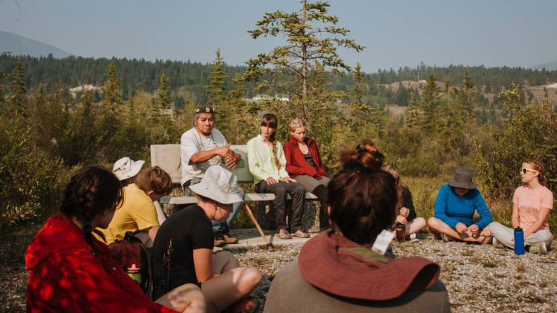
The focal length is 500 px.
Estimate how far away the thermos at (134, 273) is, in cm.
299.4
